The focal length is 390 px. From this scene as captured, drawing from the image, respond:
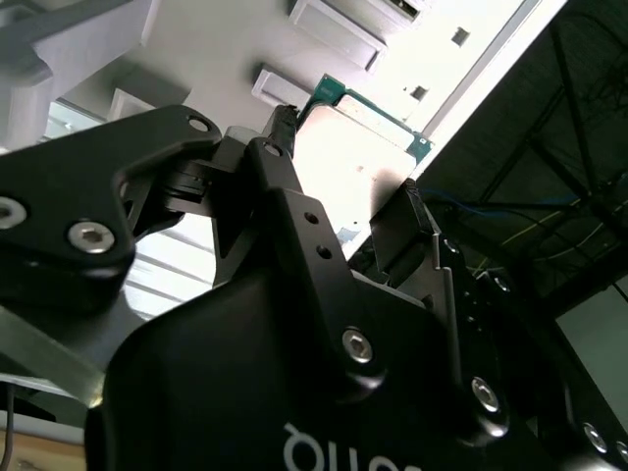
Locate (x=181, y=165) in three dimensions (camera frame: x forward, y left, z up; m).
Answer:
(0.100, 0.034, 0.018)

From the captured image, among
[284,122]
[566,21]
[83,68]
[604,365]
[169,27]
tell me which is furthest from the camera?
[604,365]

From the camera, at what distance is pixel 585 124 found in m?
1.12

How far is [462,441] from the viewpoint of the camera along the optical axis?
0.07 metres

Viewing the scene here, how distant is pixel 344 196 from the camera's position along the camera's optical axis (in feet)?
0.49

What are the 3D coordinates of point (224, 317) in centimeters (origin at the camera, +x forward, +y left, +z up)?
(6.9, 1.6, -1.5)

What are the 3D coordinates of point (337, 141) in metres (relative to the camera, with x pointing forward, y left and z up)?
(0.137, -0.009, 0.032)

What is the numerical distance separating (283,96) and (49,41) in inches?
5.32

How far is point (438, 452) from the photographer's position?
0.07 metres

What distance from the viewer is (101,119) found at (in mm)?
269

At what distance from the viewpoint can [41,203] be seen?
63 mm

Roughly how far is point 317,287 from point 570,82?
112.1 cm

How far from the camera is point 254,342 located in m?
0.07

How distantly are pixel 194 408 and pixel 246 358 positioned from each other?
12 mm

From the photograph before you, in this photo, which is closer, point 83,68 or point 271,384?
point 271,384

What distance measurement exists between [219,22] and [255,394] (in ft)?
0.74

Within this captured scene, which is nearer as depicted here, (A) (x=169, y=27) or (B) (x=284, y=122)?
(B) (x=284, y=122)

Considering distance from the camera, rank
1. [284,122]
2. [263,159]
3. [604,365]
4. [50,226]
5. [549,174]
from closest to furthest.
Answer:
[50,226]
[263,159]
[284,122]
[604,365]
[549,174]

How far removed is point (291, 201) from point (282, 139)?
0.04m

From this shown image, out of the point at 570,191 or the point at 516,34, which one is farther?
the point at 570,191

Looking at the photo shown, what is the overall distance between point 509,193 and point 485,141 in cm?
21.3

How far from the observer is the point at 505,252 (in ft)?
4.58

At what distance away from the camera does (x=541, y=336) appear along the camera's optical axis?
111 mm
